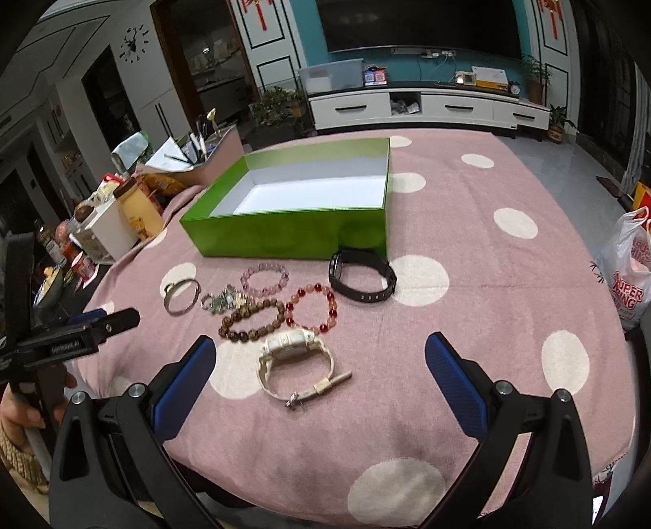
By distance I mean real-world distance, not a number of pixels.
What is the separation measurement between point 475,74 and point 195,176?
86.59 inches

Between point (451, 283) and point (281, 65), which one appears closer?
point (451, 283)

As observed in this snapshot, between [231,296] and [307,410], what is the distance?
162 mm

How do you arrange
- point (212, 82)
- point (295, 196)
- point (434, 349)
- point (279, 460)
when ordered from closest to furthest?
1. point (434, 349)
2. point (279, 460)
3. point (295, 196)
4. point (212, 82)

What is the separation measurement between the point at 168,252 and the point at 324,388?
0.38 m

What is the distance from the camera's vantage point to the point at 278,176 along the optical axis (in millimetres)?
454

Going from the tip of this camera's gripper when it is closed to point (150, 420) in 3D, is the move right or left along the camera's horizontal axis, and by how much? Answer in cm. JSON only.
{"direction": "left", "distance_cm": 5.5}

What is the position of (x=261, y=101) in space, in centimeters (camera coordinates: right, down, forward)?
(-50.7, -135.9, 173.3)

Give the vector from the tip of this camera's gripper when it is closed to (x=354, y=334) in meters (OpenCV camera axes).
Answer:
(0.029, 0.028, 0.094)

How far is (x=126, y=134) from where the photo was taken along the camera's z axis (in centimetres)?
281.0

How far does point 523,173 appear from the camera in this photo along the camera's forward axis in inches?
13.59

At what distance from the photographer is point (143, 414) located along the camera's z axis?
0.05 meters

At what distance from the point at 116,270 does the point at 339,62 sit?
1816mm

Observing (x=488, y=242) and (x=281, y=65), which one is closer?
(x=488, y=242)

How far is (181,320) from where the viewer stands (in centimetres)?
27.8

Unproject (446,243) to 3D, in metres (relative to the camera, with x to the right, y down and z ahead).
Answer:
(0.149, -0.025, 0.274)

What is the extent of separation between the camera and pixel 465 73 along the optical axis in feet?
4.34

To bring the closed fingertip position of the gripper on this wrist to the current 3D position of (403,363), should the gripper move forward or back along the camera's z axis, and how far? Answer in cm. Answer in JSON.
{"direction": "forward", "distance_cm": 6.4}

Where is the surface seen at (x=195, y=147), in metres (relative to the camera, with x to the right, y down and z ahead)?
(-0.325, -0.299, 0.534)

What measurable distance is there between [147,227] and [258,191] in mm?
260

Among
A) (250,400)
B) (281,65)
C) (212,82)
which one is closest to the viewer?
(250,400)

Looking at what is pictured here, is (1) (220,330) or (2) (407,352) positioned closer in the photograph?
(2) (407,352)

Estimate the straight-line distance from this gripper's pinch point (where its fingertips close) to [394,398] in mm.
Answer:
101

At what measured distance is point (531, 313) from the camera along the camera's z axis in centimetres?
18.3

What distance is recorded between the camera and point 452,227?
28.9 cm

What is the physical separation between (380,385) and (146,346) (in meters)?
0.29

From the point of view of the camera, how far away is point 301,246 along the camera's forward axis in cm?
28.6
